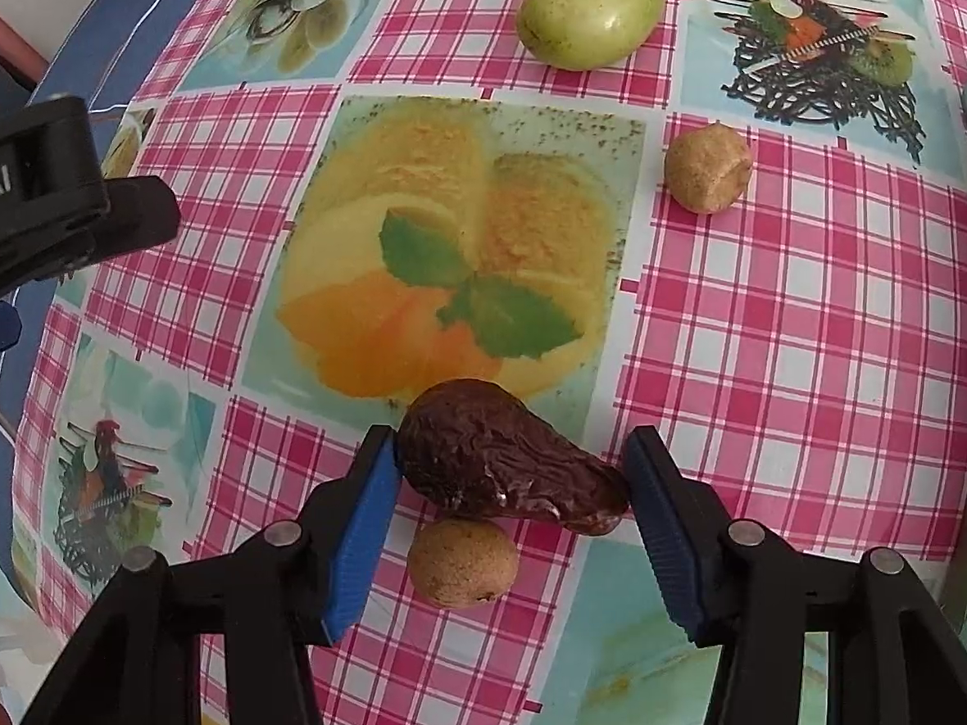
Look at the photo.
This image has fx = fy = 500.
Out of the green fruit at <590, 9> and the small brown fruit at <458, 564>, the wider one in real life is the green fruit.
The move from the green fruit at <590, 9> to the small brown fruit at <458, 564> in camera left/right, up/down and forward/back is 3.6 cm to the left, 14.7 cm down and 2.3 cm back.
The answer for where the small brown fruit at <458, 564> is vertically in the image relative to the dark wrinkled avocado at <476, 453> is down.
